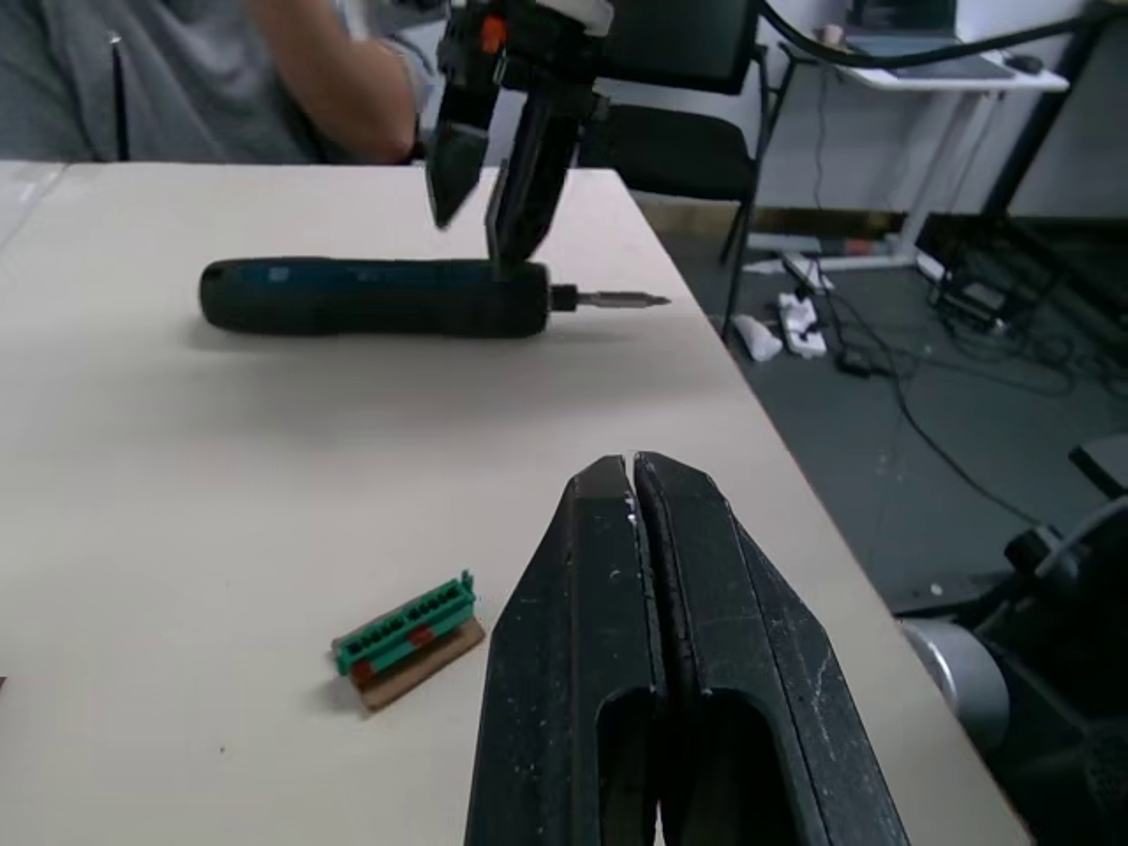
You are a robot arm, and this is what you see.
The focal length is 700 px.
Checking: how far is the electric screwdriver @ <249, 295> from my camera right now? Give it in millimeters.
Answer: Its depth is about 343mm.
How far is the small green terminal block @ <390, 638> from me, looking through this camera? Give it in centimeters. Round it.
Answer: It's 21cm away.
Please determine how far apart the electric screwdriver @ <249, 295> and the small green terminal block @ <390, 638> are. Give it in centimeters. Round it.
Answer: 21cm or so.
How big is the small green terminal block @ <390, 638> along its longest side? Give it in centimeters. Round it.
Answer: That's around 5cm.
